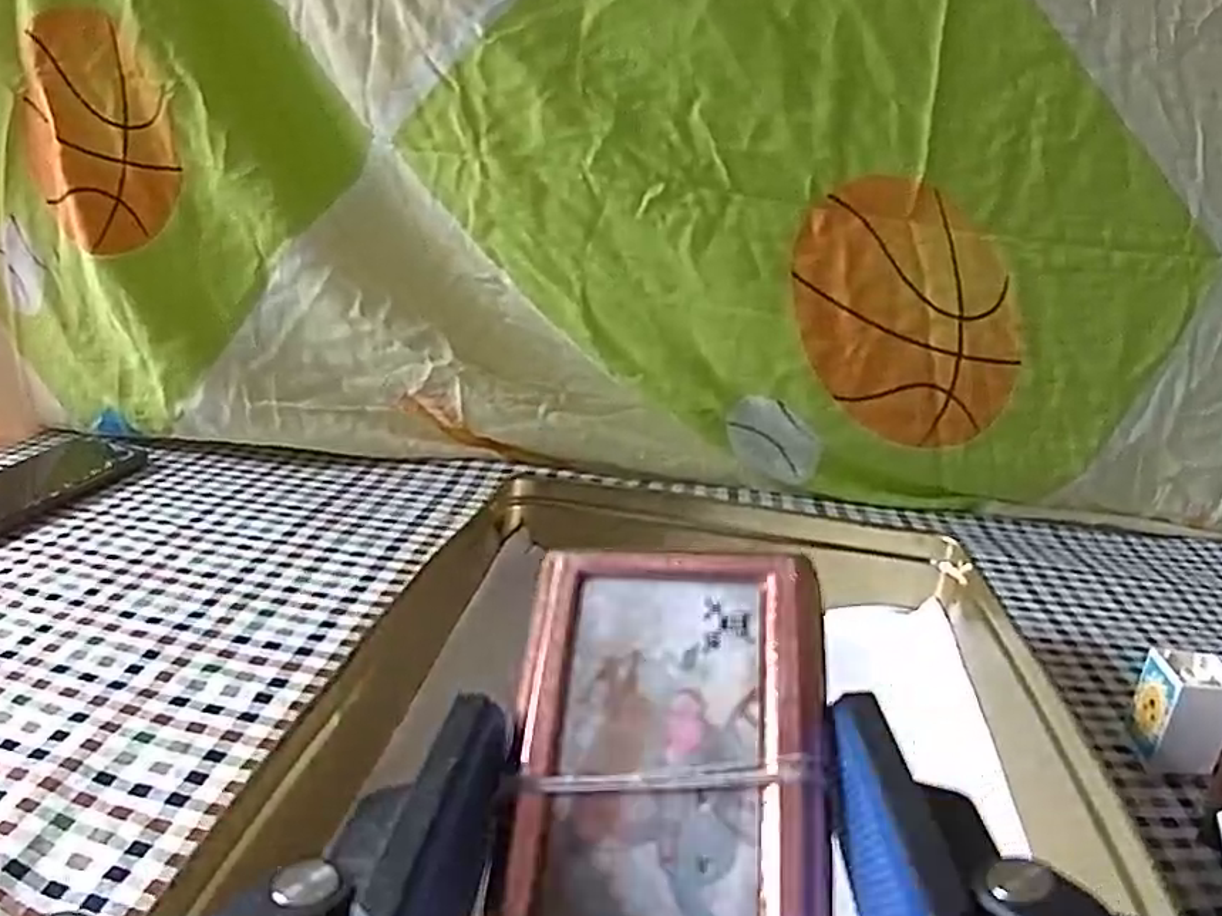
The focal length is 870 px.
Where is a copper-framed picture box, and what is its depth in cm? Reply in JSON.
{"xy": [659, 893], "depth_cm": 9.6}
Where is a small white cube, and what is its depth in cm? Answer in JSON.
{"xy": [1188, 694], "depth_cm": 26.7}
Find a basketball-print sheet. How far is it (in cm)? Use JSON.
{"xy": [714, 2], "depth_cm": 42.7}
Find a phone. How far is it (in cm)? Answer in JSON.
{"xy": [27, 490], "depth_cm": 38.8}
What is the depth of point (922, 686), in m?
0.322
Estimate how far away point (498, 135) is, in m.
0.452
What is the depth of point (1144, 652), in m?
0.388
